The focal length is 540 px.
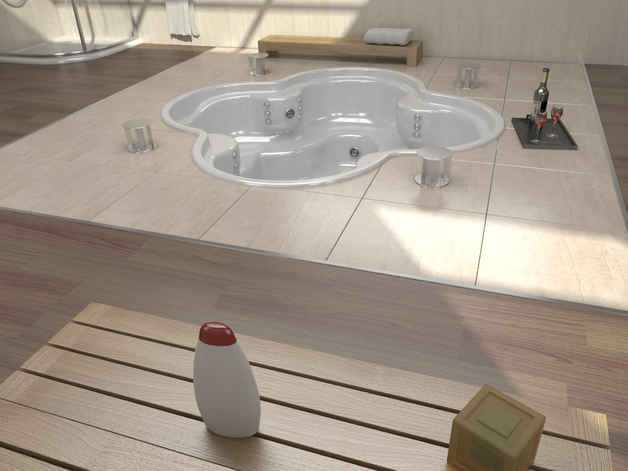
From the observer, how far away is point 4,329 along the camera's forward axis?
1.62 metres

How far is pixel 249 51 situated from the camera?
4663 mm

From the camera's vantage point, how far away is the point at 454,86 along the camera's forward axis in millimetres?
3606

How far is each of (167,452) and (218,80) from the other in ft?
10.9

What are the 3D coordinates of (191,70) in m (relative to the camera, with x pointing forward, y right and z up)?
(4.17, -0.94, 1.26)

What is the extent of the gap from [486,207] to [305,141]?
6.46 ft

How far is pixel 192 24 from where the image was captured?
4814 mm

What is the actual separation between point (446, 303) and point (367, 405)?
0.60m

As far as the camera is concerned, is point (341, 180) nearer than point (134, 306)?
No

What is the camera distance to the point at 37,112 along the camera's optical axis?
340cm

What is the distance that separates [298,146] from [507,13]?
183 centimetres

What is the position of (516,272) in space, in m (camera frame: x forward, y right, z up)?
(1.78, 0.66, -0.12)

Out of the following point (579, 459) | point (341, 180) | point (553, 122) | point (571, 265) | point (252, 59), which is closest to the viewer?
point (579, 459)

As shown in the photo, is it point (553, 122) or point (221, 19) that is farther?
point (221, 19)

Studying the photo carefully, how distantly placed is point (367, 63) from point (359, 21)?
0.43m

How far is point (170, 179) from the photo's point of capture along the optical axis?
2.49m

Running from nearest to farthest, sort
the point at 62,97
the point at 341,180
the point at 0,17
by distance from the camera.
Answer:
1. the point at 341,180
2. the point at 62,97
3. the point at 0,17

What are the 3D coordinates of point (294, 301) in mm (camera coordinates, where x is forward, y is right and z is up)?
(1690, -62, -205)

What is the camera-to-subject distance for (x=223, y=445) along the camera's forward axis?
108 centimetres

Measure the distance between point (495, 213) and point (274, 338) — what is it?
1076mm

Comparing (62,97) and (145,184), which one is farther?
(62,97)

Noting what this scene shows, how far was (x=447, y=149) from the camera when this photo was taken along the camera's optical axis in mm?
2345

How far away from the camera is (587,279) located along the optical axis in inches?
68.4
